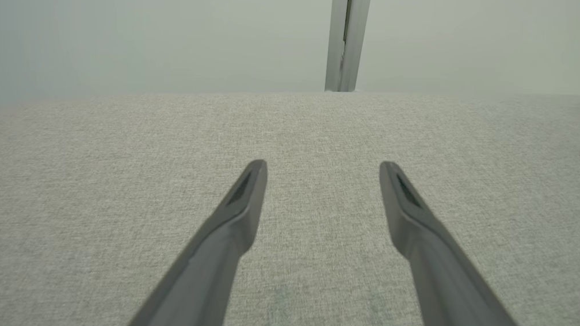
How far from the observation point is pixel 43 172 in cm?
21.9

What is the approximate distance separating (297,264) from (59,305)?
119 millimetres

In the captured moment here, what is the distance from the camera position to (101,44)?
57.9 centimetres

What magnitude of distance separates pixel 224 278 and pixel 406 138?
9.15 inches

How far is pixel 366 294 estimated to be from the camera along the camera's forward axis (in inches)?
5.66

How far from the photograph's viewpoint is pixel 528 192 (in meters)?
0.200

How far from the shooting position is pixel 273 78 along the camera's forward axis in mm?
647

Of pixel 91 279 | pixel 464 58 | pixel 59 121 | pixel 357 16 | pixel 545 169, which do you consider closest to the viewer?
pixel 91 279

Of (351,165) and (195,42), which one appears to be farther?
(195,42)

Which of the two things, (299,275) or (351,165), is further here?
(351,165)

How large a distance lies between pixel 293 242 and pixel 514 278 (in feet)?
0.419

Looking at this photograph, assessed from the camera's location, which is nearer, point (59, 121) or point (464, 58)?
point (59, 121)

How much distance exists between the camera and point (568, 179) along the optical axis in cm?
21.3

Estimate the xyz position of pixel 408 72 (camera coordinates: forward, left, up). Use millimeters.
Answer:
(657, -289, 222)

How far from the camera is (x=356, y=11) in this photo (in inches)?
22.36

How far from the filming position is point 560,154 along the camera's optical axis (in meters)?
0.243

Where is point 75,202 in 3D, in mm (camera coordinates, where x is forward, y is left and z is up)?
(194, 143, -26)

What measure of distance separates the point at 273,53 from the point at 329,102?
338 mm

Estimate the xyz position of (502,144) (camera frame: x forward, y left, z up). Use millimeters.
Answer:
(254, -207, 18)

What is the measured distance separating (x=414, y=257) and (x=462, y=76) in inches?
29.94

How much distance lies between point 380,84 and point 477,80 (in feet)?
0.872

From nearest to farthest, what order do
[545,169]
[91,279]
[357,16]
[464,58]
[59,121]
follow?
[91,279] < [545,169] < [59,121] < [357,16] < [464,58]

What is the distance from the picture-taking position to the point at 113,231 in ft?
0.572
